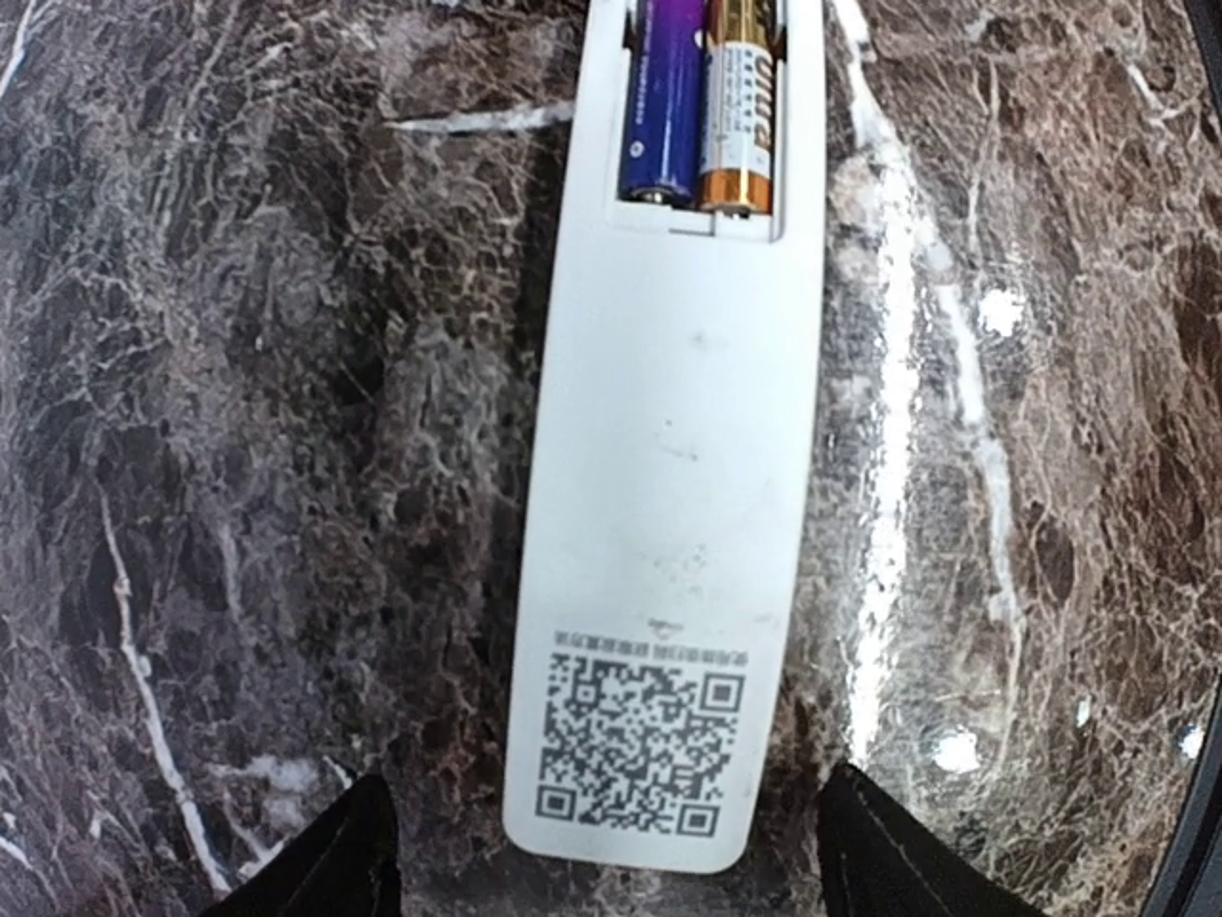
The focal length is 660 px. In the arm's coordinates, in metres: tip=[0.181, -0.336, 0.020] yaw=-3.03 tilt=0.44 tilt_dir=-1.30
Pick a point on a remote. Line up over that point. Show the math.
Remote: at (671, 478)
Going straight down, the gripper lands at: (610, 808)
Offset right in the picture ≈ 0.009 m
Offset up in the picture ≈ 0.051 m
Picture right, in the arm's axes = (cos(yaw), sin(yaw)) = (cos(-3.03), sin(-3.03)) = (-0.994, -0.111)
Picture up, in the arm's axes = (-sin(yaw), cos(yaw)) = (0.111, -0.994)
Move = offset right × picture right + offset up × picture up = 0.009 × (-0.994, -0.111) + 0.051 × (0.111, -0.994) = (-0.003, -0.052) m
Goal = tip + move = (0.181, -0.336) + (-0.003, -0.052) = (0.178, -0.388) m
Length of the move = √((-0.003)² + (-0.052)²) = 0.052 m
Lined up already (within 0.02 m)? 0.052 ≥ 0.02, so no
